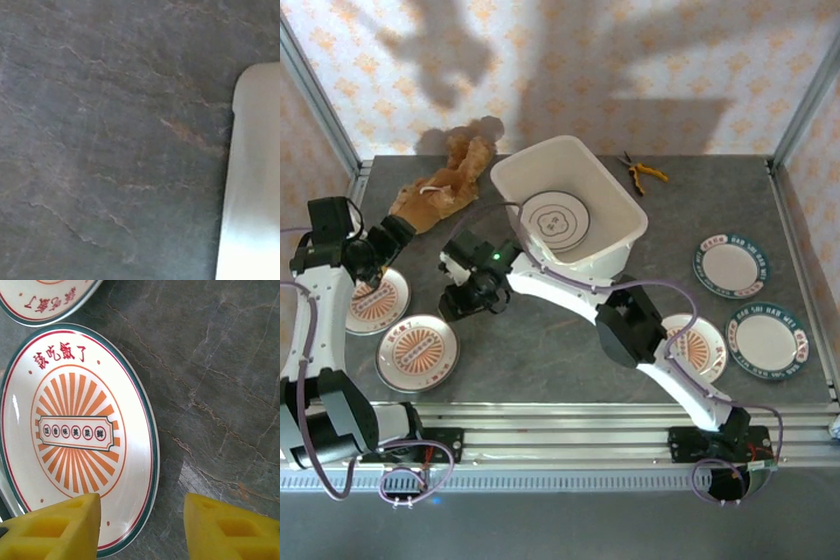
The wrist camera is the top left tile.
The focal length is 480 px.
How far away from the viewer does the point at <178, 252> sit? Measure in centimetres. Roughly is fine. Roughly 38cm
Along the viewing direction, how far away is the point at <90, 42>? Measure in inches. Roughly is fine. Roughly 12in
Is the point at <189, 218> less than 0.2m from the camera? No
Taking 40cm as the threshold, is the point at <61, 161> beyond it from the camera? No
